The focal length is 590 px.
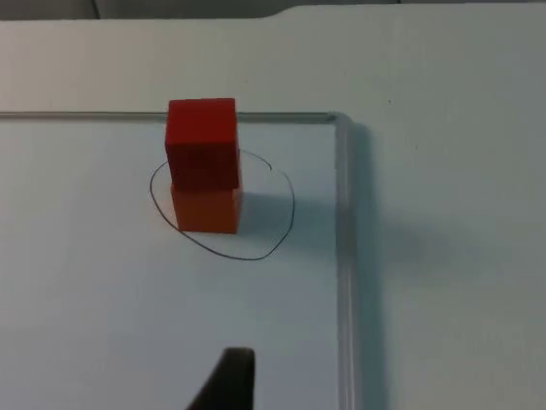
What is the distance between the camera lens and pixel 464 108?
23.91 inches

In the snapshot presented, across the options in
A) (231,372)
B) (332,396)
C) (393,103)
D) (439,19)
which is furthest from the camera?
(439,19)

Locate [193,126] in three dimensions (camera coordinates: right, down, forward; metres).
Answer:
(-0.057, -0.056, 0.428)

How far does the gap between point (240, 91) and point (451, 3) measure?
32.3 cm

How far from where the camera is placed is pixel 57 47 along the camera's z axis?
0.714 meters

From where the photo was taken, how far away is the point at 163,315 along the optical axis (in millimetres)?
443

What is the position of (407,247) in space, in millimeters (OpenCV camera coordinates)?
(111, 35, 487)

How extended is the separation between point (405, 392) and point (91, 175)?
0.336 meters

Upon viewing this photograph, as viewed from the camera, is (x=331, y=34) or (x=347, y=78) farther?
(x=331, y=34)

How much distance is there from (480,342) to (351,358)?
0.311 ft

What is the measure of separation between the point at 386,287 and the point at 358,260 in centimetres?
3.3

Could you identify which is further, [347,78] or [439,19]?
[439,19]

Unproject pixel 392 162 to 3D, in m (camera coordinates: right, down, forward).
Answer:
(0.112, -0.040, 0.557)

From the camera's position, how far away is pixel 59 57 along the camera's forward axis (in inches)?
27.47

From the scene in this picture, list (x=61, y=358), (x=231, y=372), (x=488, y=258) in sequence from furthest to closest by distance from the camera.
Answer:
(x=488, y=258) → (x=61, y=358) → (x=231, y=372)

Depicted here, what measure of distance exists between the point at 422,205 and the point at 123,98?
13.13 inches

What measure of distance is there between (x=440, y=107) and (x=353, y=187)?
15.0 centimetres

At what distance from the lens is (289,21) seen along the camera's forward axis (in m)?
0.733

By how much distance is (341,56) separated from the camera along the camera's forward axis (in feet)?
2.227

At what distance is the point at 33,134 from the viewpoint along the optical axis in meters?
0.595

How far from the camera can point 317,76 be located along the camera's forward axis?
656 mm

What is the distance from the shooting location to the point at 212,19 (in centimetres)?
74.4

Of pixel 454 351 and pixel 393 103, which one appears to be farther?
pixel 393 103
